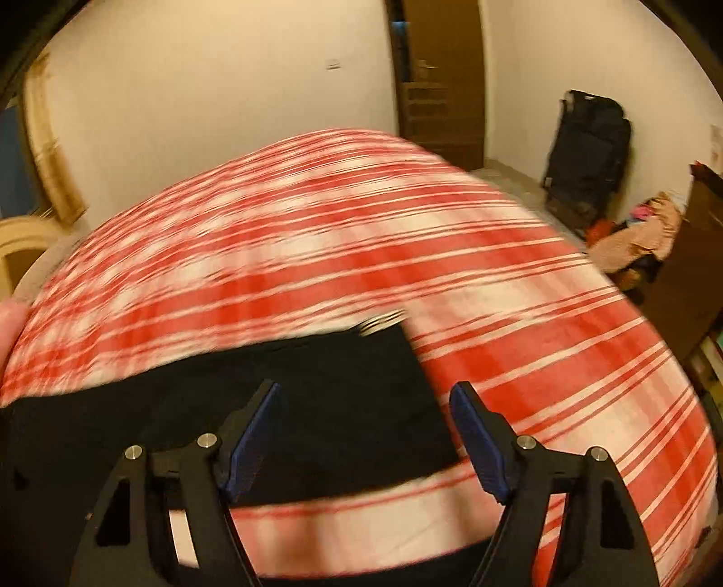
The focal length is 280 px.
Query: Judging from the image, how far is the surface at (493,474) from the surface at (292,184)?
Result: Approx. 0.614 metres.
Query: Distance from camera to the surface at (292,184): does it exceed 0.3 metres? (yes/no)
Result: Yes.
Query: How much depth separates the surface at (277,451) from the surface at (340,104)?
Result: Approx. 1.442 metres.
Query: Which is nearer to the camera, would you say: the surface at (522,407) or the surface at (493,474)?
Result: The surface at (493,474).
